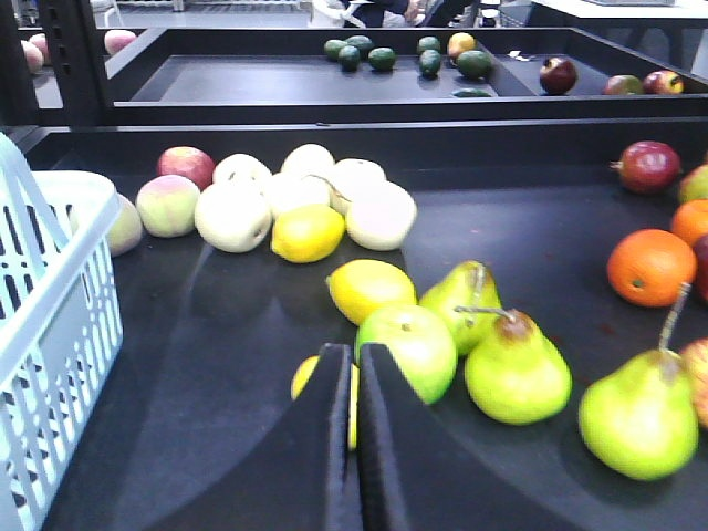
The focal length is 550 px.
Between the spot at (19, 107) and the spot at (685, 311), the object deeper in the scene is the spot at (19, 107).
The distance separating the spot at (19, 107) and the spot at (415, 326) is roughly 30 in.
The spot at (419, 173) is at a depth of 34 in.
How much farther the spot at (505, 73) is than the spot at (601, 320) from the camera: 27 in.
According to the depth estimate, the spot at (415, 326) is 17 in from the camera.
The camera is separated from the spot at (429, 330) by 17 in.
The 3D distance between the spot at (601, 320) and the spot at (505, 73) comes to 33 in.
